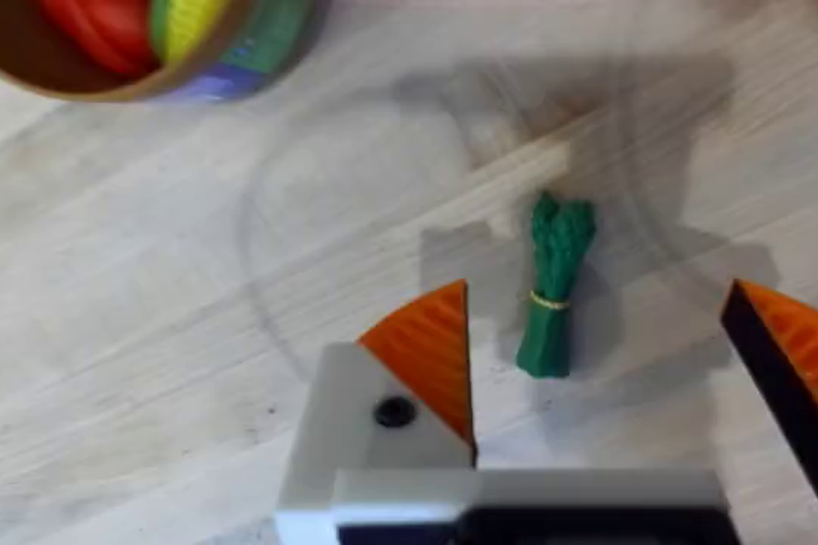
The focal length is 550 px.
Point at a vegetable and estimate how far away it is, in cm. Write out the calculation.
Position in the image: (556, 285)
Opposite edges: (546, 377), (566, 199)
Size in the image = √((566 − 546)² + (377 − 199)²) = 179 px
True size ≈ 9.3 cm
Depth = focal length × true size ÷ size in the image = 550 × 9.3 ÷ 179 = 28.6 cm
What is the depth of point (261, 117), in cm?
30.1
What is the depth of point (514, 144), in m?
0.29
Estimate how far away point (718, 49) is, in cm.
26.8
